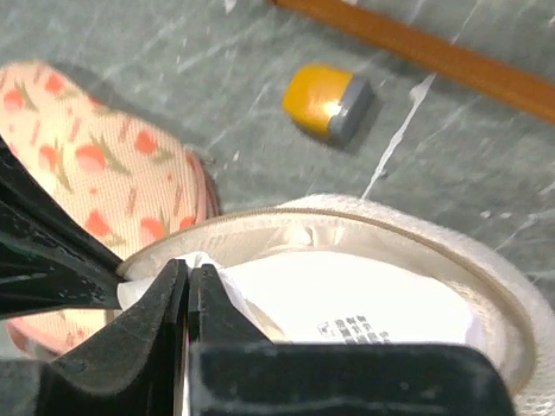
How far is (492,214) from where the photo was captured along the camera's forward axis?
0.32 meters

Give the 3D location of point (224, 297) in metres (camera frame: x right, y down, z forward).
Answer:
(-0.012, 0.019, 0.109)

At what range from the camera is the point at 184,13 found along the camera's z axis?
44.2 cm

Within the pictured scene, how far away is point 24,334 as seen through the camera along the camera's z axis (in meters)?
0.38

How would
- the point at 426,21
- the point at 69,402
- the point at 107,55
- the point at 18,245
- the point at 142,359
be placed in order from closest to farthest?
the point at 69,402, the point at 142,359, the point at 18,245, the point at 426,21, the point at 107,55

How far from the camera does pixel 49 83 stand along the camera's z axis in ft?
1.41

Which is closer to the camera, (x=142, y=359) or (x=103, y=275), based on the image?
(x=142, y=359)

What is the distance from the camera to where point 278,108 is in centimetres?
38.9

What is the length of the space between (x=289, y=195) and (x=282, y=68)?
10.1 cm

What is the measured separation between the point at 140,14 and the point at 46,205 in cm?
31.9

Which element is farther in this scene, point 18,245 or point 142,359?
point 18,245

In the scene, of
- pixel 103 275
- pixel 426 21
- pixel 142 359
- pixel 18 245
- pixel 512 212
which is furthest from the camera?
pixel 426 21

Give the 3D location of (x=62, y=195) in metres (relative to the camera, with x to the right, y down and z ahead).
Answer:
(-0.176, -0.010, 0.402)

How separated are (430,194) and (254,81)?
158 mm

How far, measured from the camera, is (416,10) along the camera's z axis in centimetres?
37.0

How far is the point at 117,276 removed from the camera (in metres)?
0.21

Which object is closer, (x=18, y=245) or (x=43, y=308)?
(x=18, y=245)

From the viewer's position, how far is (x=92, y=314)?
0.37 metres

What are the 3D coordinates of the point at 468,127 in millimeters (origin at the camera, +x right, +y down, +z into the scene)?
(118, -50, 339)

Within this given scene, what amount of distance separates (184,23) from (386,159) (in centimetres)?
21.7

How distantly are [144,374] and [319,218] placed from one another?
0.13 m

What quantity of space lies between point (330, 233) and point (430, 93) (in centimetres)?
19.9

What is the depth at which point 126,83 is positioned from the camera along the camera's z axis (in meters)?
0.45
